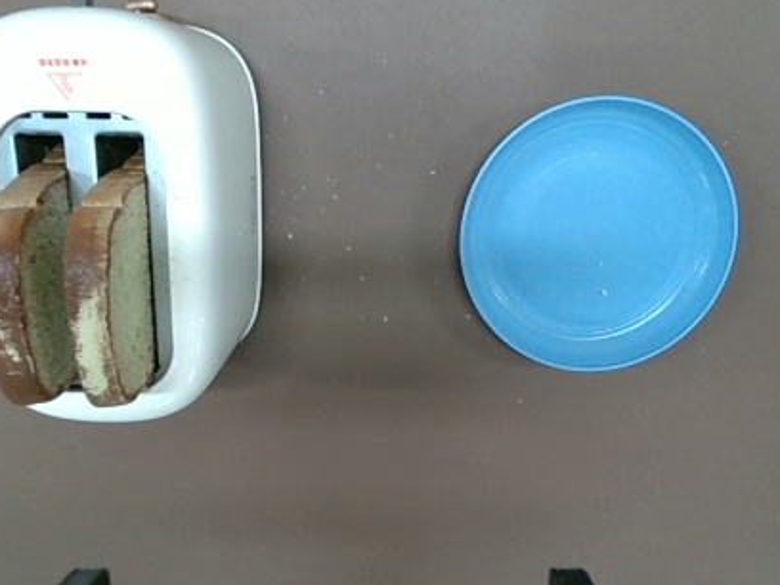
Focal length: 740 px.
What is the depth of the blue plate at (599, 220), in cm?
53.5
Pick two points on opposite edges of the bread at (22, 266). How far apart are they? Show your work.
Actual span ~ 11.2 cm
Opposite edges: (20, 174), (26, 403)
Span in pixels = sqrt((26 - 20)**2 + (403 - 174)**2) = 229 px
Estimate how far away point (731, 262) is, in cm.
53.4
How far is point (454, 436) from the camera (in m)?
0.595
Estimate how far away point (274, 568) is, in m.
0.628
